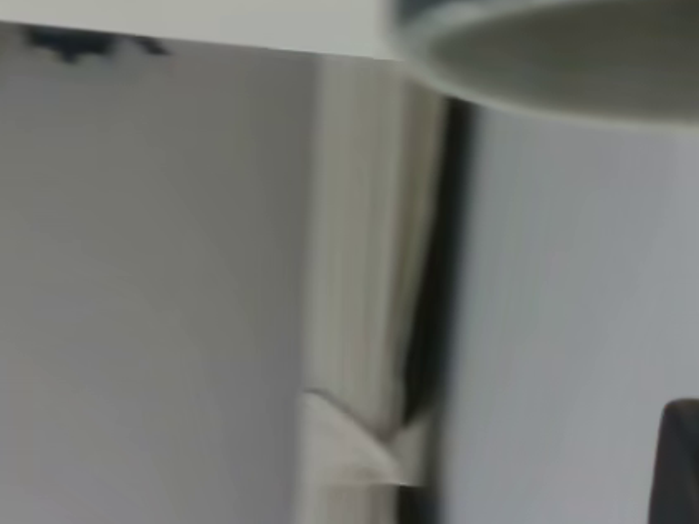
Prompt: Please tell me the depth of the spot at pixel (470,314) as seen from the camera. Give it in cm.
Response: 109.2

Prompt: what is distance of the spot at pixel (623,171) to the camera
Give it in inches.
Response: 28.9

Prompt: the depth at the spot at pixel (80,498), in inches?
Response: 54.6

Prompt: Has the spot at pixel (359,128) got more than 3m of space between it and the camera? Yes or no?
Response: no

